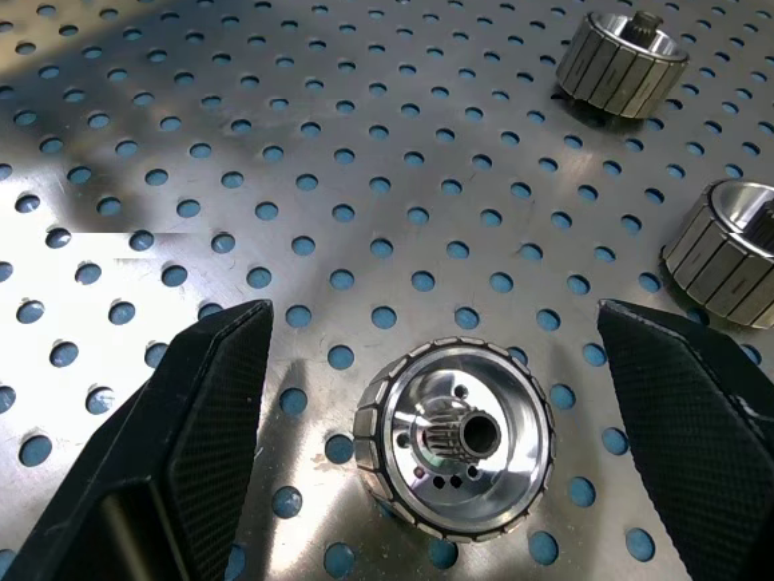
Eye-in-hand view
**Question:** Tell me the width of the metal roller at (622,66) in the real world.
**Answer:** 4 centimetres.

